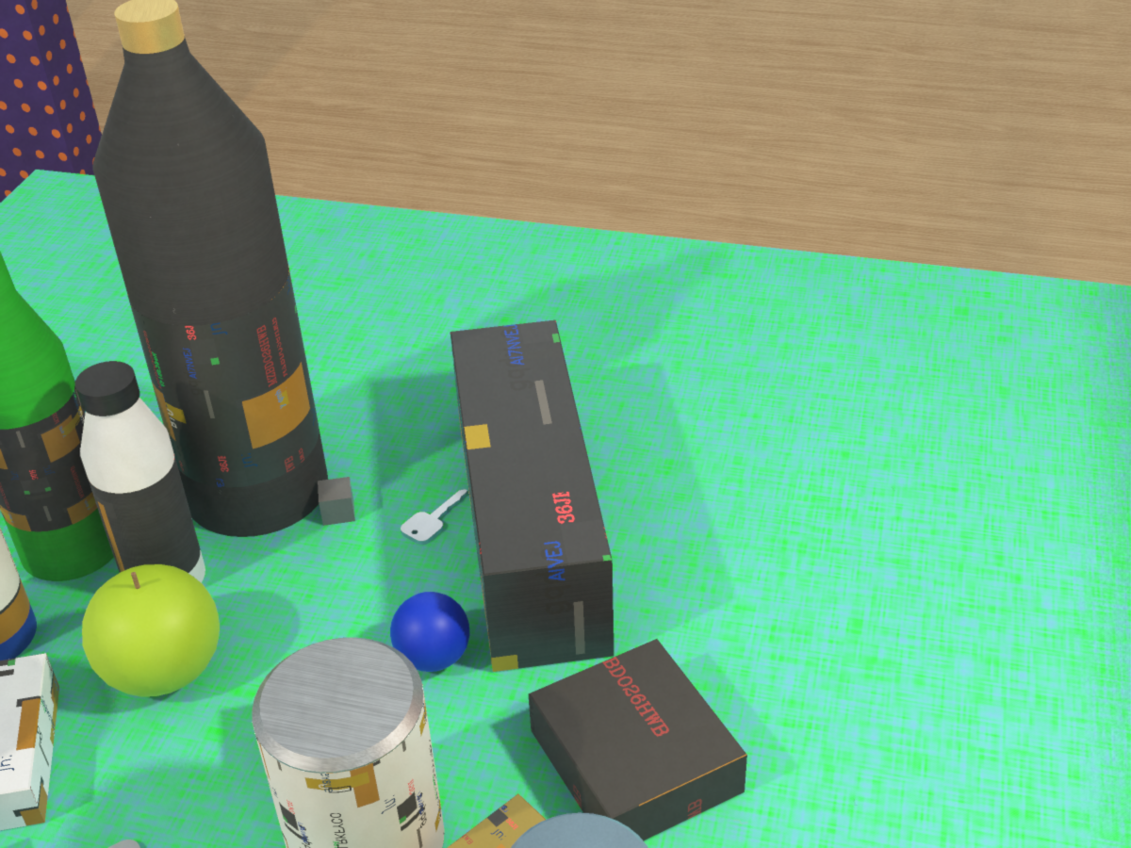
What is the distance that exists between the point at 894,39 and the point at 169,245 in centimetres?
234.7

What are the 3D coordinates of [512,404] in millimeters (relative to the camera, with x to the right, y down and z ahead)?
(-31, -11, 826)

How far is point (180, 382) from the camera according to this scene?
78.6 cm

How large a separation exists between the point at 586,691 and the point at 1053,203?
6.085 ft

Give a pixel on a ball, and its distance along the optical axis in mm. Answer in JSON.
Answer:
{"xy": [430, 630], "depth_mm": 744}

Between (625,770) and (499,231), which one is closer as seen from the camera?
(625,770)

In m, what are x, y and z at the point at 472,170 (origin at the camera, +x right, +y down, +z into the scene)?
(-0.160, -0.438, 2.476)

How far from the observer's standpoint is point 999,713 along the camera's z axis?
737mm

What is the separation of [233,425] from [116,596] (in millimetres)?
119

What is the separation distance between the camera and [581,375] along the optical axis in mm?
967

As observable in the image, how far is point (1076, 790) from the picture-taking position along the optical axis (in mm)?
699

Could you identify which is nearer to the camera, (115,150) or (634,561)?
(115,150)

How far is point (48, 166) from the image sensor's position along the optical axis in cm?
221.6

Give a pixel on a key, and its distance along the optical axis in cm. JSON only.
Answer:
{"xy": [428, 523], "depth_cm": 85.6}

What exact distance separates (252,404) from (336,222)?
0.36 metres

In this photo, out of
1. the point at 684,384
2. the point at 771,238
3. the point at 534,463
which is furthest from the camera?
the point at 771,238

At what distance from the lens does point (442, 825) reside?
681mm

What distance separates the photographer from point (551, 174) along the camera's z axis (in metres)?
2.45

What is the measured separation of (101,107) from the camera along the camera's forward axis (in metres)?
2.71
